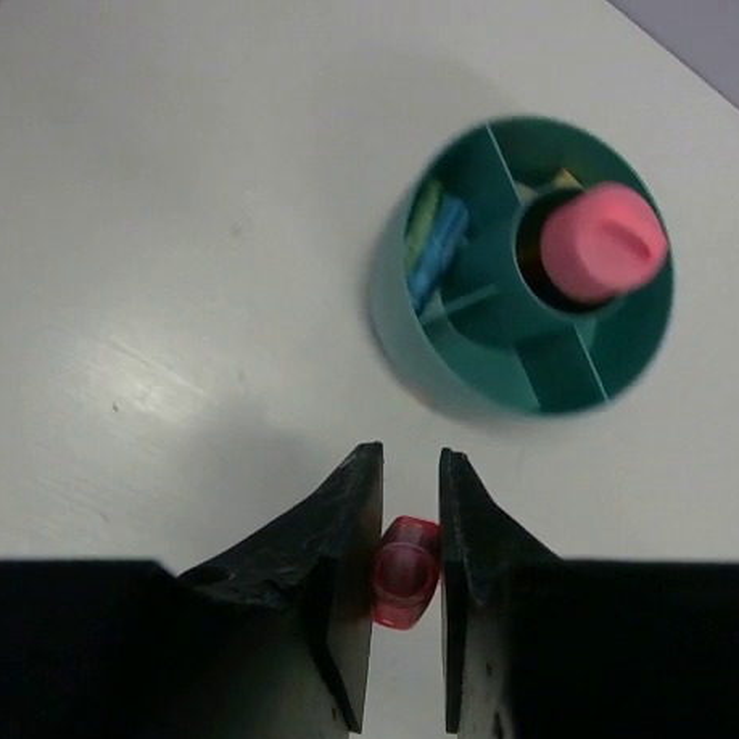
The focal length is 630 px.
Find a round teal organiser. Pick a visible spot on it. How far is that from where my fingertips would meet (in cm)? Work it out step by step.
Where the fingertips would meet: pixel (409, 463), depth ≈ 14.9 cm
Round teal organiser: pixel (487, 345), depth ≈ 35.8 cm
Forward = object depth − fingertip depth = 35.8 − 14.9 = 20.9 cm
Right of the fingertips ≈ 3.5 cm
Down from the fingertips ≈ -4.3 cm
Total distance = √(forward² + right² + down²) = √(20.9² + 3.5² + (-4.3)²) = 21.6 cm
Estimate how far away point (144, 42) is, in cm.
34.2
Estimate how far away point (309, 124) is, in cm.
36.8
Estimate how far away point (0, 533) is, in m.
0.304
